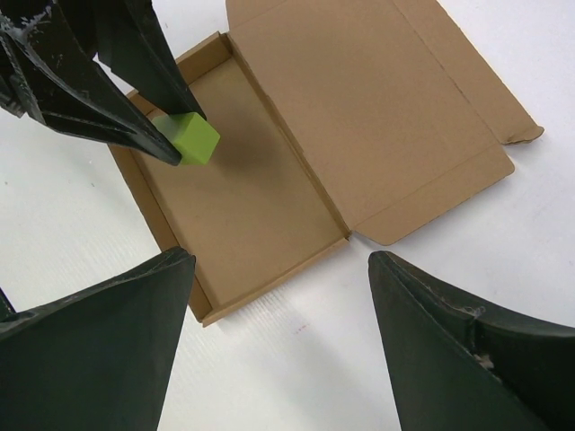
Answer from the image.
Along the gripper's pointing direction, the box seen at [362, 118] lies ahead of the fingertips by 15 cm.
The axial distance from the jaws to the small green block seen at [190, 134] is 10 cm.
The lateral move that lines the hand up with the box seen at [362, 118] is 6 cm right.
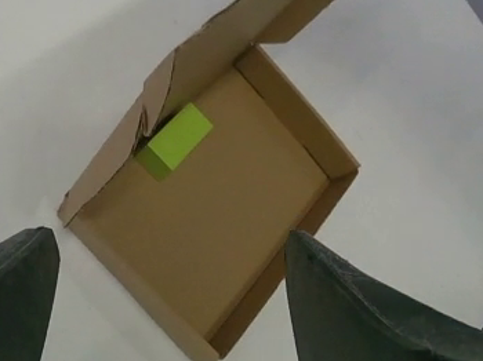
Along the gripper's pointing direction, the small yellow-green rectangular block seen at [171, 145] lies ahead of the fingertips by 16 cm.
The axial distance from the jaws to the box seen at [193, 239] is 12 cm.
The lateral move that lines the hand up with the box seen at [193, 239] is 1 cm right.
